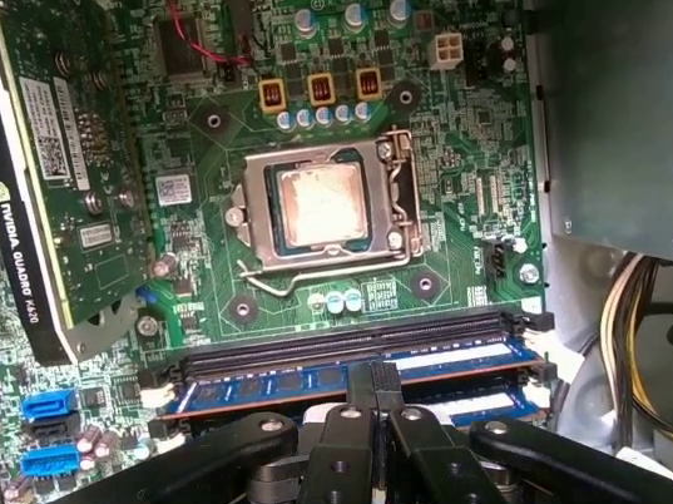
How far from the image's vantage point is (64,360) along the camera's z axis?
13.4 cm

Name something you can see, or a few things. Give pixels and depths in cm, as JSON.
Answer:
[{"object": "graphics card", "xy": [18, 166], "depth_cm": 12.1}, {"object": "socket", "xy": [320, 208], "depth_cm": 19.2}]

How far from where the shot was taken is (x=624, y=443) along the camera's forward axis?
0.700 ft

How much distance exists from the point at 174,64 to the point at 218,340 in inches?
4.30

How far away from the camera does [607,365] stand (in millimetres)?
220

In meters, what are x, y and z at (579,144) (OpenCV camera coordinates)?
(0.090, -0.040, 0.183)

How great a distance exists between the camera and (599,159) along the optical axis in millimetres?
172

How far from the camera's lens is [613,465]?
95mm

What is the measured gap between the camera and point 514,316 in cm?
19.4

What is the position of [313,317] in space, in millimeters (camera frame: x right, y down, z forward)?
(-9, 27, 203)

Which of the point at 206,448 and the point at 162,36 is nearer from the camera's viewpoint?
the point at 206,448

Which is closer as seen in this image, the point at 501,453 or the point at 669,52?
the point at 501,453

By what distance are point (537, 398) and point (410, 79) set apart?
0.132 meters

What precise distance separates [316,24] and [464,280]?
0.382ft

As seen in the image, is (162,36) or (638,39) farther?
(162,36)

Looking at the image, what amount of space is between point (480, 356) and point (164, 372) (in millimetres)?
120

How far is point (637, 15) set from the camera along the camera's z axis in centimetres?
14.3

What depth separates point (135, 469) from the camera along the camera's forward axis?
0.308ft
